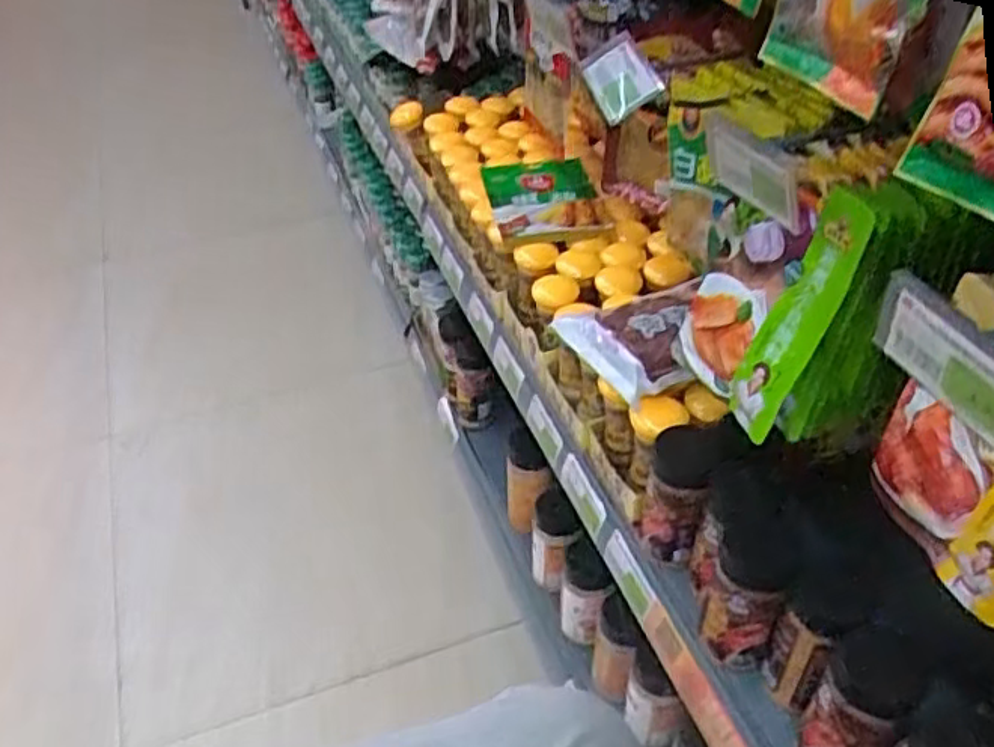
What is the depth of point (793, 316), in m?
0.565
